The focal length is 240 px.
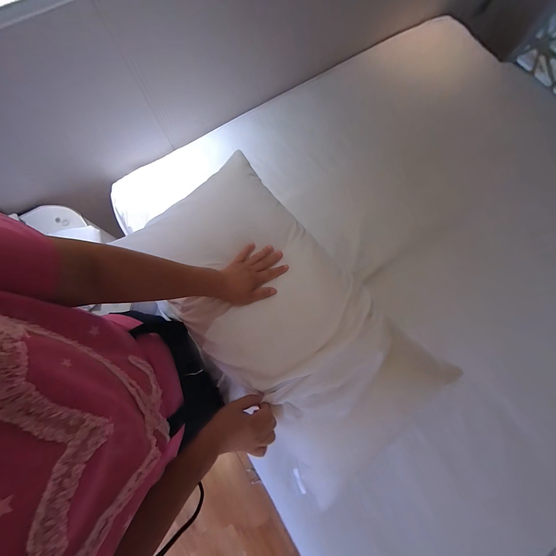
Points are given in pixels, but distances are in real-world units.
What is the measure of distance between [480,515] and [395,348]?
1.904ft

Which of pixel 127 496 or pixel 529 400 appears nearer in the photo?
pixel 127 496

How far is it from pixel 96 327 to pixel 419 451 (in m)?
0.952

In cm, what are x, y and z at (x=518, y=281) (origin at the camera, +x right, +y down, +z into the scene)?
(85.4, 1.3, 84.6)

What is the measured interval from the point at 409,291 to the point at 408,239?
0.745ft

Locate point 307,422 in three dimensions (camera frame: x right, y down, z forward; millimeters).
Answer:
(56, 273, 449)

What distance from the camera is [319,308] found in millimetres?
503

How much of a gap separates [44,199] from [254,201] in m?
0.753

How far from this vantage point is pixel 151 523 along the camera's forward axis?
31.9 centimetres

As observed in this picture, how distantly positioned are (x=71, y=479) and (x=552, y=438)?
1.095m

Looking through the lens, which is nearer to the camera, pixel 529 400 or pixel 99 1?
pixel 99 1

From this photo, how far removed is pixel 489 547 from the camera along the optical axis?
23.78 inches

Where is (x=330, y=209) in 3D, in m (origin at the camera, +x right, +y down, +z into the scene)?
(0.216, -0.285, 0.983)

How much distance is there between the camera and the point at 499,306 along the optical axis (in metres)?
0.855

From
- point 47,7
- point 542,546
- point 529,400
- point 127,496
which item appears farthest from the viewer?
point 529,400

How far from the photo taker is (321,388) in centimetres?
43.3

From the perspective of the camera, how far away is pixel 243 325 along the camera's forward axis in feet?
1.670

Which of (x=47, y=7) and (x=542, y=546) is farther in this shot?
(x=542, y=546)

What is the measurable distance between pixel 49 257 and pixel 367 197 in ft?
3.443

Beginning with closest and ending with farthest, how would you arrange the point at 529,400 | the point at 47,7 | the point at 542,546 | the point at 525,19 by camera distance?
the point at 47,7 → the point at 542,546 → the point at 529,400 → the point at 525,19

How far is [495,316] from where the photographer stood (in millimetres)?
850

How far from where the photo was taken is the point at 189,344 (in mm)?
688

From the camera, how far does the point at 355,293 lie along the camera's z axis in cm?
51.1
